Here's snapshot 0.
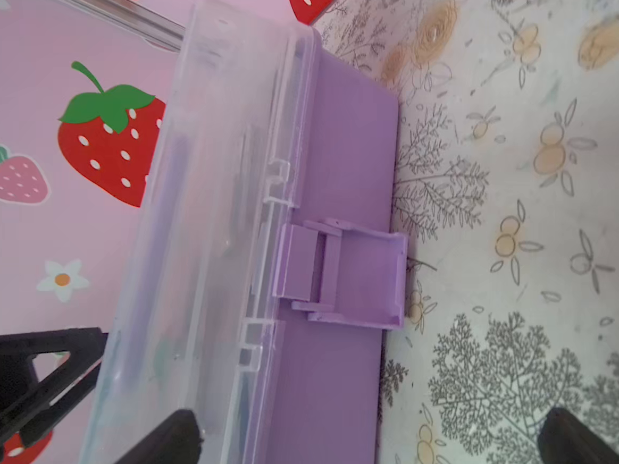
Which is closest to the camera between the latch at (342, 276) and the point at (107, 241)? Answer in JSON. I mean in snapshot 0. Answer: {"answer": "latch at (342, 276)"}
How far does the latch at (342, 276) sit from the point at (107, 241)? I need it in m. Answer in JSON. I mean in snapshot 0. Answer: {"answer_m": 0.585}
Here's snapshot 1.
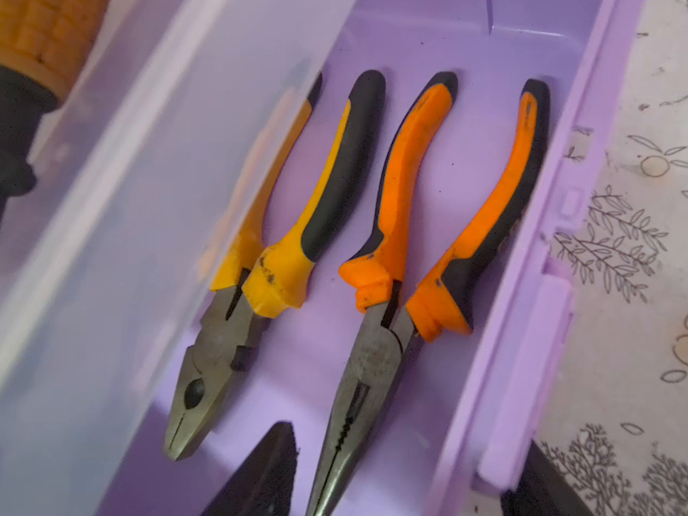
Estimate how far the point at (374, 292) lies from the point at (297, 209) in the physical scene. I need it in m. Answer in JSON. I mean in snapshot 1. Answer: {"answer_m": 0.056}
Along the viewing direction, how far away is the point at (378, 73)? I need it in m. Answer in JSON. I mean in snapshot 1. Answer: {"answer_m": 0.152}
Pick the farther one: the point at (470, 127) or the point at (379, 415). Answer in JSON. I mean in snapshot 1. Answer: {"answer": "point at (470, 127)"}
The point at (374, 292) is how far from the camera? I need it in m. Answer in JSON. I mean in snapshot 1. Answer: {"answer_m": 0.127}
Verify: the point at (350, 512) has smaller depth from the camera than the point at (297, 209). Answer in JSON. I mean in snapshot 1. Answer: {"answer": true}
